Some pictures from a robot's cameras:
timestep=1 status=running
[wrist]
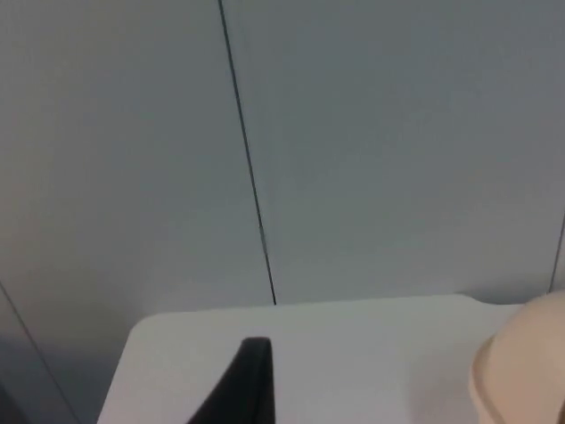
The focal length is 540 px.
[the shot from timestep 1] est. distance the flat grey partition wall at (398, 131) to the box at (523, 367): 31.2 cm
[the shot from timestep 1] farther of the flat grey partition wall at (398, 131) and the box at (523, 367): The flat grey partition wall
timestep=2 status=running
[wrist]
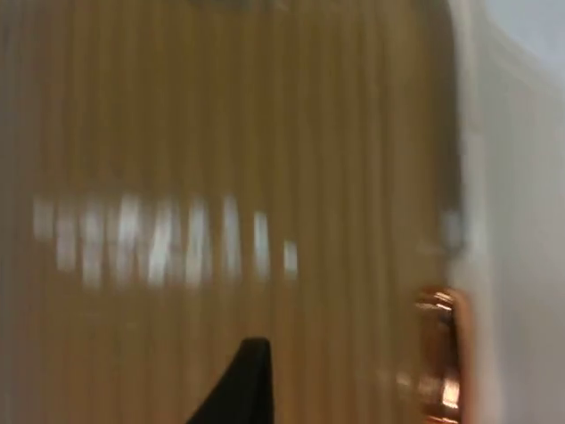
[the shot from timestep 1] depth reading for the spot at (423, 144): 67.1 cm
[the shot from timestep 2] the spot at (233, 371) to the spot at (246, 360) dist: 0.5 cm
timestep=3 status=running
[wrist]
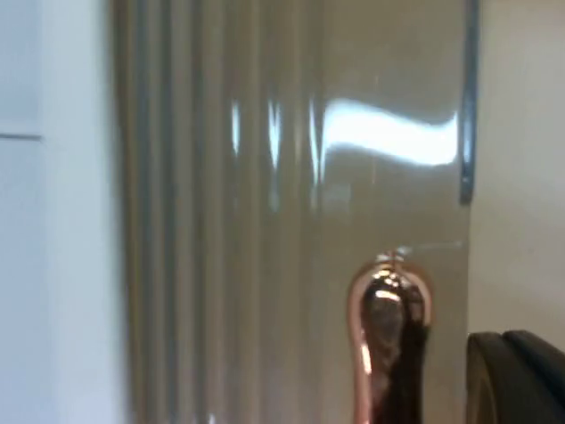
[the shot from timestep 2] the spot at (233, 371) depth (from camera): 9.9 cm
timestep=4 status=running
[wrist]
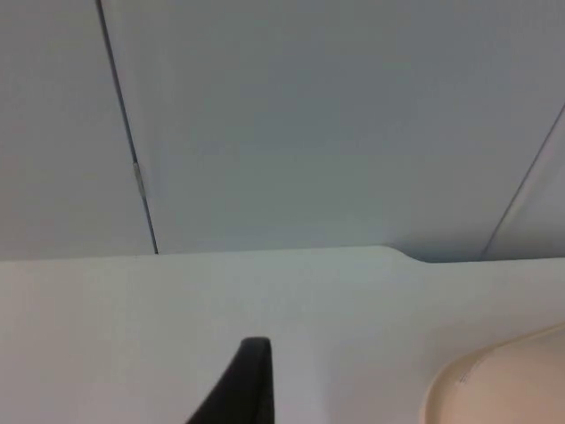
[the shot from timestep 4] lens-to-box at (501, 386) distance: 34.8 cm
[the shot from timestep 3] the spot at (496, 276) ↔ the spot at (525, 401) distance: 24.8 cm
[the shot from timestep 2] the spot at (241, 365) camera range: 10.1 cm
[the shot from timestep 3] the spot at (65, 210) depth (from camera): 43.4 cm
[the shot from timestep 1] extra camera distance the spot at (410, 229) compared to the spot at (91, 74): 11.0 cm
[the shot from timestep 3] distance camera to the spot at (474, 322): 32.6 cm
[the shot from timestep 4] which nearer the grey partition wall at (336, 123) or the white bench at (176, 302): The grey partition wall
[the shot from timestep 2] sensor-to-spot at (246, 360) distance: 10.4 cm
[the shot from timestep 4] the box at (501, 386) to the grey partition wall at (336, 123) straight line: 26.3 cm
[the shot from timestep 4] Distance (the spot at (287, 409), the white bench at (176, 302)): 16.4 cm
